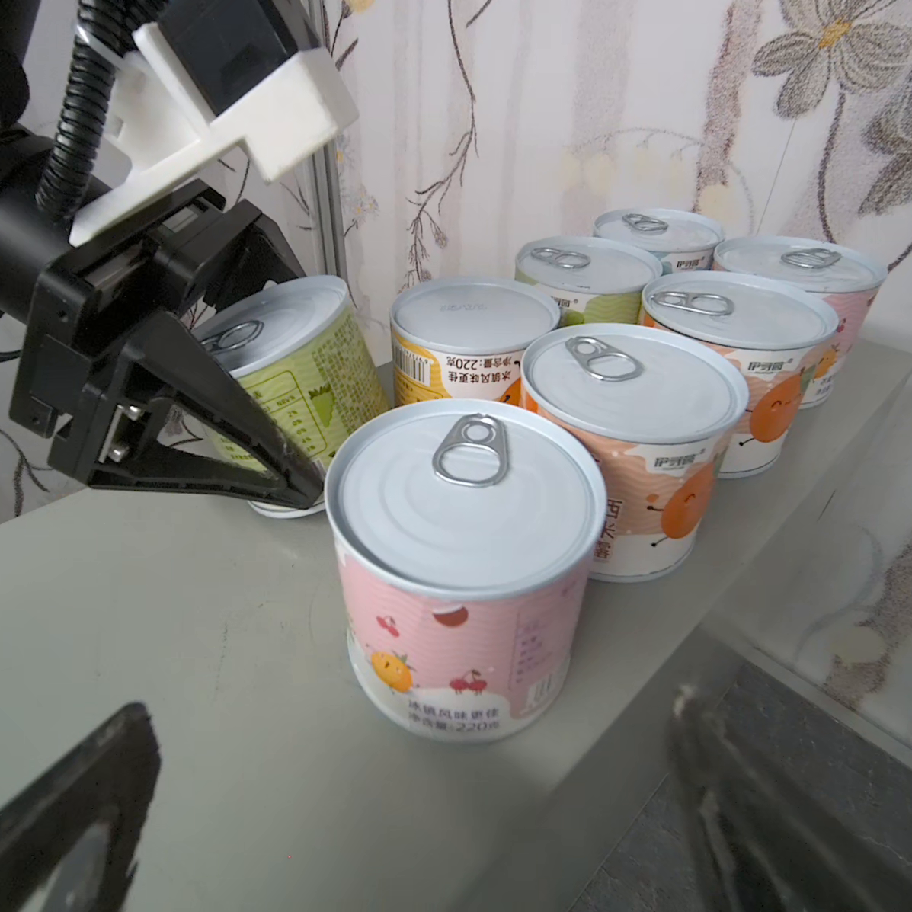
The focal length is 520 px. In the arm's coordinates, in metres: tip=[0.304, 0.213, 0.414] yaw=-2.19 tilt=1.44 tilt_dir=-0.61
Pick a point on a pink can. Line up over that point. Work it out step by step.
Pink can: at (457, 555)
Going straight down, the gripper lands at: (409, 863)
Offset right in the image ≈ 0.013 m
Offset up in the image ≈ 0.039 m
Image right, in the arm's axes = (cos(yaw), sin(yaw)) = (cos(-2.19), sin(-2.19)) = (-0.580, -0.814)
Image up, in the arm's axes = (-sin(yaw), cos(yaw)) = (0.814, -0.580)
Move = offset right × image right + offset up × image up = 0.013 × (-0.580, -0.814) + 0.039 × (0.814, -0.580) = (0.024, -0.033) m
Goal = tip + move = (0.304, 0.213) + (0.024, -0.033) = (0.328, 0.180) m
Distance to move = √(0.024² + (-0.033)²) = 0.041 m
Lined up before moving (within 0.02 m)? 0.041 ≥ 0.02, so no
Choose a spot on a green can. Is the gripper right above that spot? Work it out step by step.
Green can: at (299, 372)
Going straight down, the gripper lands at: (409, 863)
Offset right in the image ≈ -0.036 m
Offset up in the image ≈ 0.113 m
Image right, in the arm's axes = (cos(yaw), sin(yaw)) = (cos(-2.19), sin(-2.19)) = (-0.580, -0.814)
Image up, in the arm's axes = (-sin(yaw), cos(yaw)) = (0.814, -0.580)
Move = offset right × image right + offset up × image up = -0.036 × (-0.580, -0.814) + 0.113 × (0.814, -0.580) = (0.113, -0.036) m
Goal = tip + move = (0.304, 0.213) + (0.113, -0.036) = (0.417, 0.177) m
Distance to move = √(0.113² + (-0.036)²) = 0.119 m
Lined up (within 0.02 m)? 0.119 ≥ 0.02, so no
